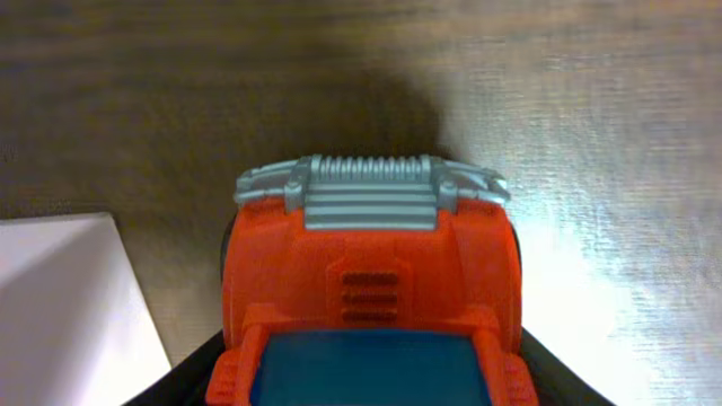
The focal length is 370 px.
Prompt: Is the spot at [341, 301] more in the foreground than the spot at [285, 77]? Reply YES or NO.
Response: YES

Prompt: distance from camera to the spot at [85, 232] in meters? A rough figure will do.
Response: 0.10 meters

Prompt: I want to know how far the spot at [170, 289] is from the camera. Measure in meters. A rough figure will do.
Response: 0.11 meters

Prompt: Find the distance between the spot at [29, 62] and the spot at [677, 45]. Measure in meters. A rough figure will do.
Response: 0.15 meters

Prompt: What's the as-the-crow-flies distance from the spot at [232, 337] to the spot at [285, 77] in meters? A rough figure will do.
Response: 0.06 meters

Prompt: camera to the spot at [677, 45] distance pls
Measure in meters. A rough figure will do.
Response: 0.08 meters

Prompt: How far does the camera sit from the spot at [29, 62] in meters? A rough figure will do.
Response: 0.09 meters

